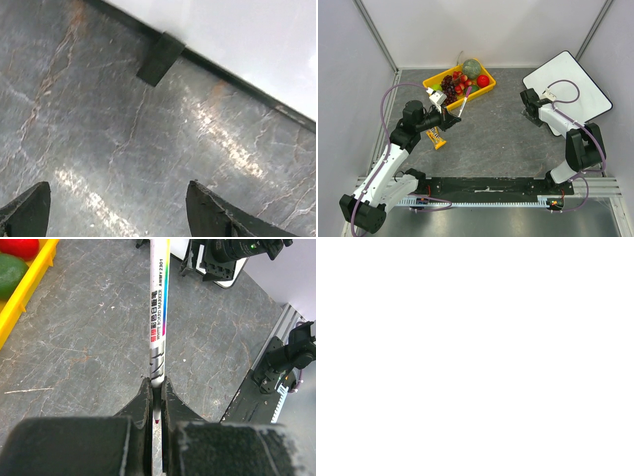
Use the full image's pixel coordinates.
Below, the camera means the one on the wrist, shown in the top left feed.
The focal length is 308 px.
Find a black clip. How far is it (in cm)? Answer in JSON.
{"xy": [160, 58], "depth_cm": 16.1}
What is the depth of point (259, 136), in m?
0.20
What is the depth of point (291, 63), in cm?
14.8
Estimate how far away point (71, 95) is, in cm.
19.8
